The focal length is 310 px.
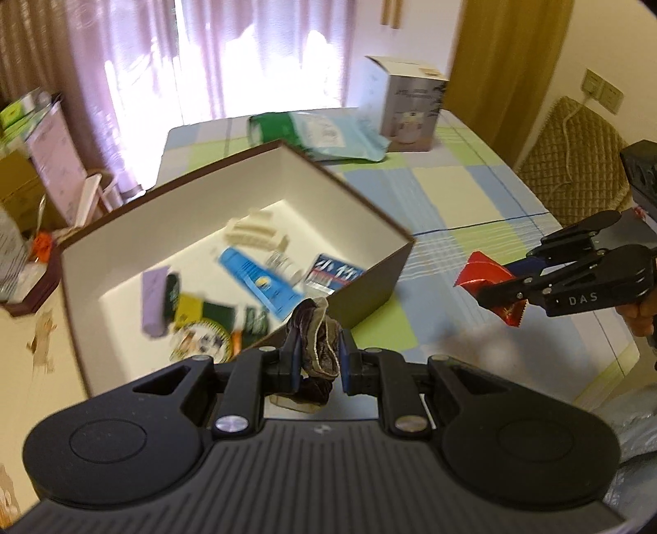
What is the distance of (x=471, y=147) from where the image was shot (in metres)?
0.68

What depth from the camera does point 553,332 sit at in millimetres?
365

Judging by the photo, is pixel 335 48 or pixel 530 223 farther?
pixel 335 48

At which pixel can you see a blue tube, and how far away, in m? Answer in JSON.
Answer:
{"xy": [259, 284], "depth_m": 0.378}

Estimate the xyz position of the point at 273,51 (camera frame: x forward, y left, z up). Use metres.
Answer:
(1.245, 0.245, 1.037)

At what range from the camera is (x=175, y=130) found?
637 mm

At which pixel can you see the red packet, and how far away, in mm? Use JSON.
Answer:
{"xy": [484, 275], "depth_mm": 222}

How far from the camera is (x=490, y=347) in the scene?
352 mm

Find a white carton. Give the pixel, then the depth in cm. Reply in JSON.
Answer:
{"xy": [410, 108], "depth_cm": 53.6}

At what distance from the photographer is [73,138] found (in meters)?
1.18

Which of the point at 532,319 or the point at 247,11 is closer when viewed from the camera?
the point at 532,319

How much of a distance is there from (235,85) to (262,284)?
1.40 meters

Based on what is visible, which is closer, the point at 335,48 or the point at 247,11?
the point at 247,11

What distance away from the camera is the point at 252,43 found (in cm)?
118.8

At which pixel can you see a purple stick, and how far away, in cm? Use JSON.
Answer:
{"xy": [154, 300], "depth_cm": 34.0}

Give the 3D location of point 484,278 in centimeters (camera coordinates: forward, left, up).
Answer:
(22.1, -12.9, -1.3)

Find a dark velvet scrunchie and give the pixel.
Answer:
(315, 338)

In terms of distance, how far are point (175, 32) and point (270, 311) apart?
1401mm

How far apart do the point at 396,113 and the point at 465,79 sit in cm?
43.4

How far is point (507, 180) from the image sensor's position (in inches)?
23.77

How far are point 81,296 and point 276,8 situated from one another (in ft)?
4.82

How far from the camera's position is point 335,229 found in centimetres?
41.7

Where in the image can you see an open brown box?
(370,262)
